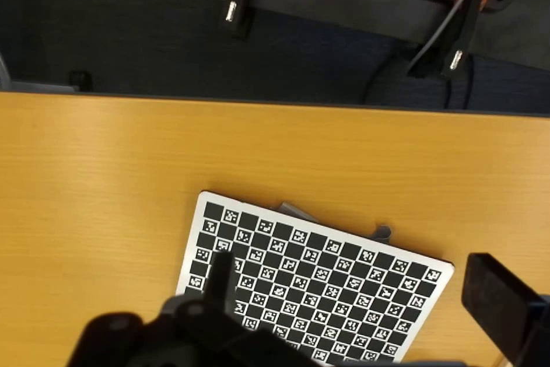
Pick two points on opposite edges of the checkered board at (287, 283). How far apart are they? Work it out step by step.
Actual size ~ 29.5 cm
Edges: (185, 253), (422, 323)
Size in pixels = sqrt((422 - 185)**2 + (323 - 253)**2) = 247 px
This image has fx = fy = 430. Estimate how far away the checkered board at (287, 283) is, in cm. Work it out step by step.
Distance from the camera = focal length * actual size / size in pixels = 430 * 29.5 / 247 = 51.4 cm
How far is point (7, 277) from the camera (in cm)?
55.0
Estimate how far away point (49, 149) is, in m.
0.48
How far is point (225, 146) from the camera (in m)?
0.47
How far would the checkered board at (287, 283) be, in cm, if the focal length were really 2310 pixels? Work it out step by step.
Distance from the camera = focal length * actual size / size in pixels = 2310 * 29.5 / 247 = 275.9 cm
